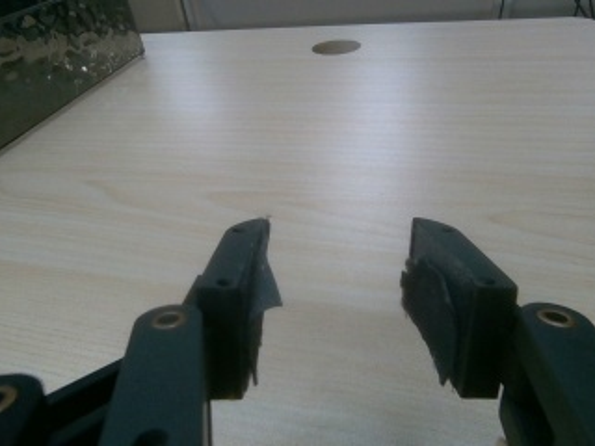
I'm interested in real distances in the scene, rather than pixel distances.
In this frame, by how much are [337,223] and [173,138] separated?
0.497 feet

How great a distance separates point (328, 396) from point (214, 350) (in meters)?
0.076

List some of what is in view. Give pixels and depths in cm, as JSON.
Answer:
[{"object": "bin", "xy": [12, 84], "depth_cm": 30.8}]

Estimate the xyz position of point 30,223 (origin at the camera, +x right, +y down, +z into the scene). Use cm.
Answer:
(-15.2, 0.0, 23.1)

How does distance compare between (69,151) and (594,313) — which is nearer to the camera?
(594,313)

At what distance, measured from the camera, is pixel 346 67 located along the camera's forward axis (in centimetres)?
36.4

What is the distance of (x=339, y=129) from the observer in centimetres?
27.9

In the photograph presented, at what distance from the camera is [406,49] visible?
0.387 metres

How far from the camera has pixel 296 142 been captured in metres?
0.270

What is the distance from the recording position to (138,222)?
0.221 meters

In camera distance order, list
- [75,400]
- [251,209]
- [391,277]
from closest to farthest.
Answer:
[75,400], [391,277], [251,209]

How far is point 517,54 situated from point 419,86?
105 millimetres

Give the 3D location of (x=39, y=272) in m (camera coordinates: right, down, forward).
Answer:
(-0.126, 0.024, 0.198)

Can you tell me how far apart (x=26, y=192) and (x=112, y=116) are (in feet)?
0.354

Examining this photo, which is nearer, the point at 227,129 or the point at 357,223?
the point at 357,223

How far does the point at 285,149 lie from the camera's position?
0.866ft

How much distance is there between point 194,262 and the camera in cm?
19.2

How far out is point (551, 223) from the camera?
188 mm
